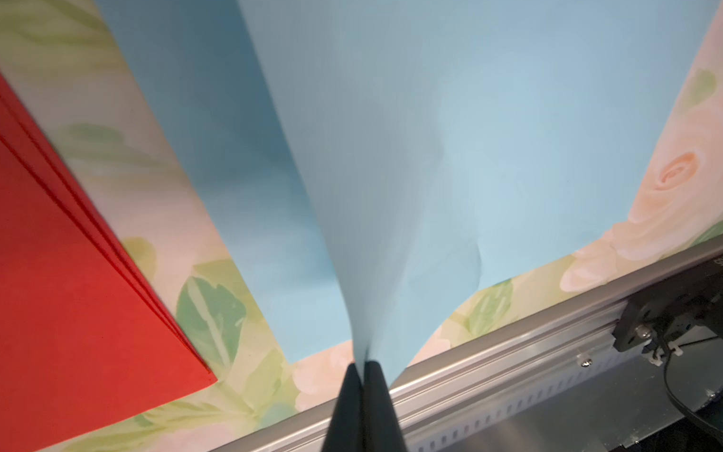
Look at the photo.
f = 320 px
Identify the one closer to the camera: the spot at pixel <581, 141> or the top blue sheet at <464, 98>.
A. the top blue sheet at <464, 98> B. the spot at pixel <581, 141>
A. the top blue sheet at <464, 98>

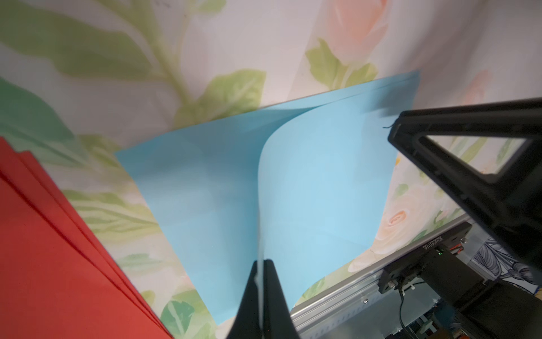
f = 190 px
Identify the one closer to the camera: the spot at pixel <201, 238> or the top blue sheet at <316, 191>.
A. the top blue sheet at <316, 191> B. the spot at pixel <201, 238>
B. the spot at pixel <201, 238>

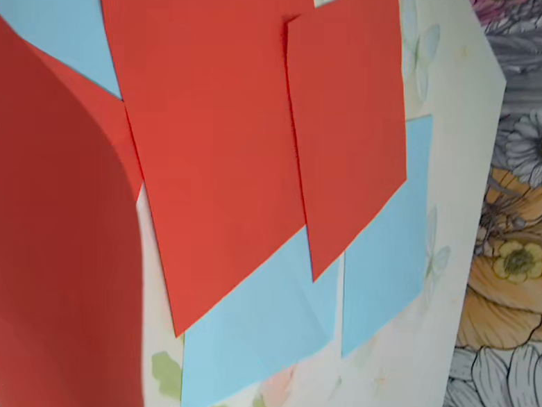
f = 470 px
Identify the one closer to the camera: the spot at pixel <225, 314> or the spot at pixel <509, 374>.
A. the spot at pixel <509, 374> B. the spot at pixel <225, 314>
B. the spot at pixel <225, 314>

